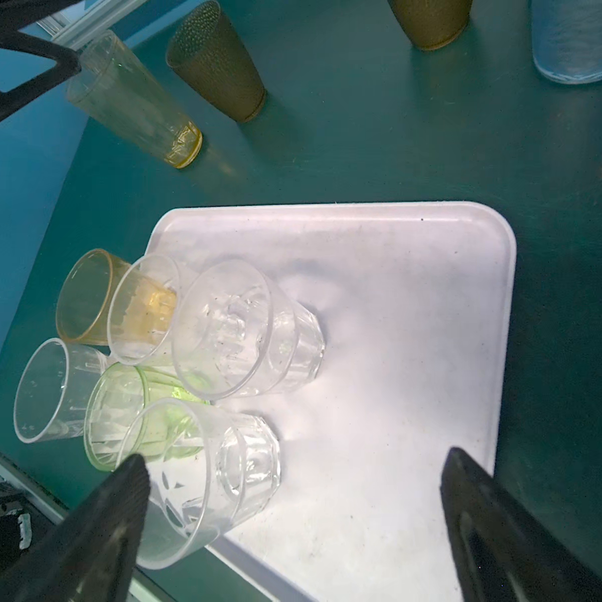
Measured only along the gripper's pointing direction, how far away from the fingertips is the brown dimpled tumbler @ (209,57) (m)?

Roughly 0.333m

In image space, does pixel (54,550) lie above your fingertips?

No

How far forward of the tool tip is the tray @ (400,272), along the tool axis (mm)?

Roughly 169mm

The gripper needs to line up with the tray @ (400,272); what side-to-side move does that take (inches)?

3.5in right

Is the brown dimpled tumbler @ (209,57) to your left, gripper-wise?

Yes

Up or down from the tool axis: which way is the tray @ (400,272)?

Down

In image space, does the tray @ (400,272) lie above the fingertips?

Yes

